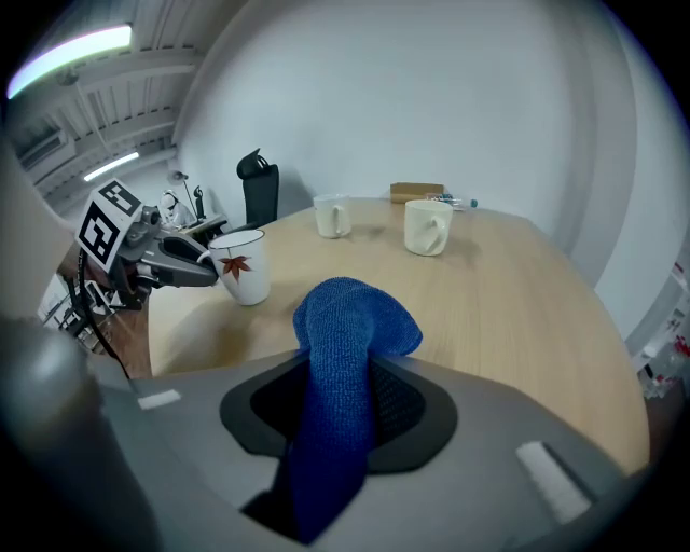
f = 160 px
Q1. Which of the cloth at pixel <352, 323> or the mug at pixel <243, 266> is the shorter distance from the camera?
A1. the cloth

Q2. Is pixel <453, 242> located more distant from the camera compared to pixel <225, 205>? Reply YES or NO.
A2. NO

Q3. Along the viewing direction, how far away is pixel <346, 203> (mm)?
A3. 375 mm

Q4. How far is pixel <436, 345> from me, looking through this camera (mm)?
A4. 145 mm

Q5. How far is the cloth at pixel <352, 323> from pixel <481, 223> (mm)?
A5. 573 mm

